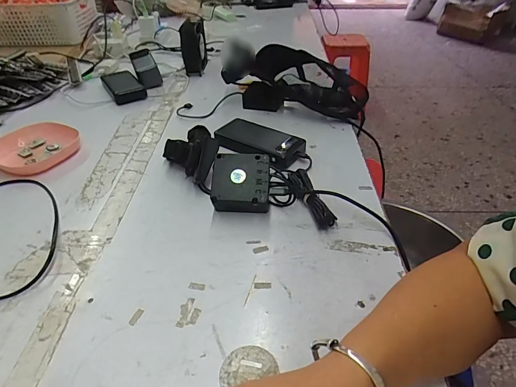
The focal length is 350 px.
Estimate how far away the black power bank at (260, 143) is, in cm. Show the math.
Edge pixels: (218, 128), (302, 156)
Real size ~ 15.7 cm
Size in the image = sqrt((302 - 218)**2 + (156 - 128)**2) = 89 px
Distance from the camera = focal length * real size / size in the image = 350 * 15.7 / 89 = 61.7 cm
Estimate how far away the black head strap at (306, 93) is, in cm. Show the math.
Edge pixels: (220, 73), (367, 90)
Real size ~ 31.6 cm
Size in the image = sqrt((367 - 220)**2 + (90 - 73)**2) = 148 px
Distance from the camera = focal length * real size / size in the image = 350 * 31.6 / 148 = 74.7 cm
